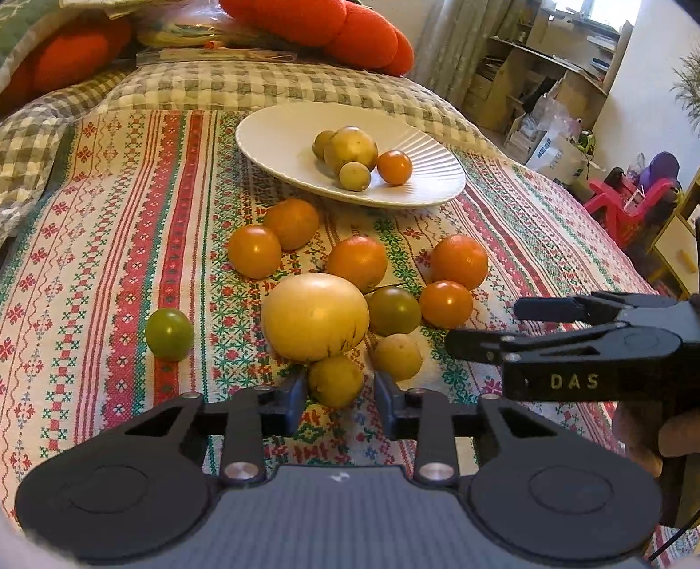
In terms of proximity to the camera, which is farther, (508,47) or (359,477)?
(508,47)

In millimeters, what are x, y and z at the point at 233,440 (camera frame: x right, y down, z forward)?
(-28, 38, 70)

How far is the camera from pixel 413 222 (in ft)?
0.937

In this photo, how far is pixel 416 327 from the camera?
0.209 meters

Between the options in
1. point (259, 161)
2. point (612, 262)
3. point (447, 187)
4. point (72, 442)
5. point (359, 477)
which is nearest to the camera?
point (359, 477)

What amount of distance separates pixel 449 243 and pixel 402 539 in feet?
0.680

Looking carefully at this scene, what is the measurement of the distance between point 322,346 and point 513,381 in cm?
8.7

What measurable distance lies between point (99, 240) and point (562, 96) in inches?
82.82

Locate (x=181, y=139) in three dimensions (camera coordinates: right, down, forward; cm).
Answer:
(-17.9, -15.8, 29.7)

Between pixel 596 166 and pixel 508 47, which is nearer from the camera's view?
pixel 596 166

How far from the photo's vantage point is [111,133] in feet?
0.836

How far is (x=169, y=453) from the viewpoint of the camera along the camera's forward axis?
0.193 feet

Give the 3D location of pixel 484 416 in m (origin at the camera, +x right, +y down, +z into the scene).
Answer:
(0.038, 0.036, 0.082)

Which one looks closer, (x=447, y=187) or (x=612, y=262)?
(x=447, y=187)

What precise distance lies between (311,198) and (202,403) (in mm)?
219

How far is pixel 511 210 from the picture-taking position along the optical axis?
382mm

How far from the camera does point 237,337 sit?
17.7 cm

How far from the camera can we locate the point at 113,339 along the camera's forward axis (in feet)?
0.504

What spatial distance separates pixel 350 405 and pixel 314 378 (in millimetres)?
28

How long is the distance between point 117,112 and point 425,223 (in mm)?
342

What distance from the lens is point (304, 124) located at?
0.326 m

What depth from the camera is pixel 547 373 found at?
11.4cm

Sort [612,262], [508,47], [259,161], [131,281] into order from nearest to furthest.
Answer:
[131,281] < [259,161] < [612,262] < [508,47]
